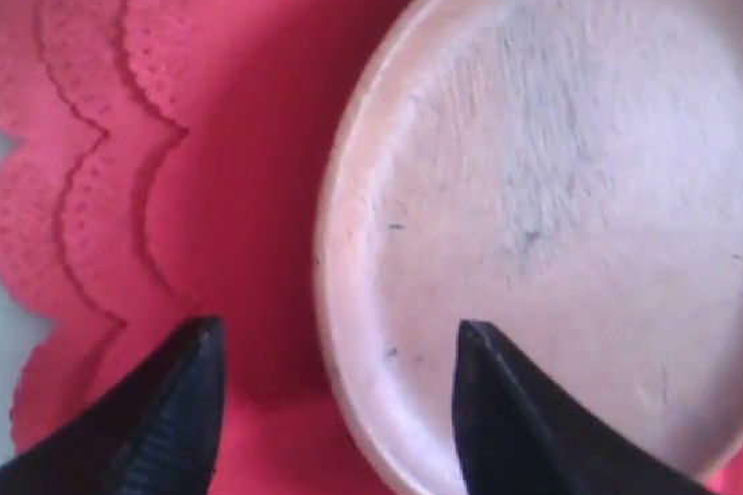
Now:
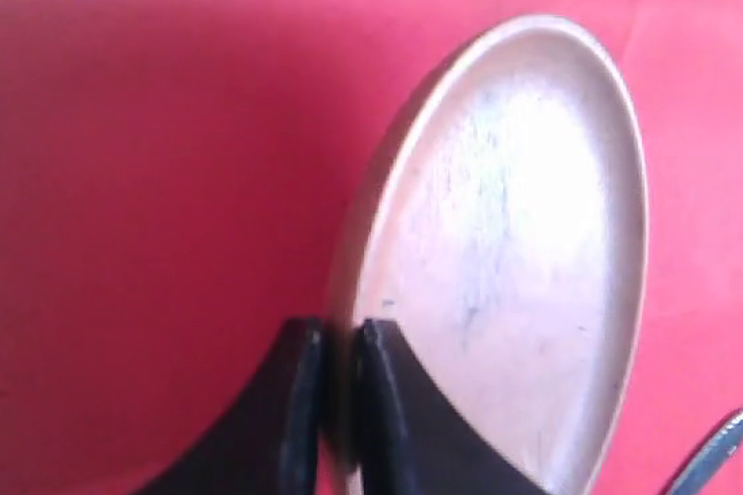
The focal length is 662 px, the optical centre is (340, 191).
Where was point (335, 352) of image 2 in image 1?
on the gripper
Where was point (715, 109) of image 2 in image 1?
out of view
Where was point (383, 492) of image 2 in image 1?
on the gripper
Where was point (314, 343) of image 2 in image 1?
on the gripper
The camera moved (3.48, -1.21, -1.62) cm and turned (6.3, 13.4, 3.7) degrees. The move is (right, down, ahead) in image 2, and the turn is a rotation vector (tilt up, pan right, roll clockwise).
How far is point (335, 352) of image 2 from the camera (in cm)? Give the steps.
Match in image 1: it moves with the camera, so can't triangulate
Depth ≈ 10.4 cm
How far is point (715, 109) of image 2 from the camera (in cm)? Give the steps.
Match in image 1: out of view, so can't triangulate
Depth ≈ 31.2 cm
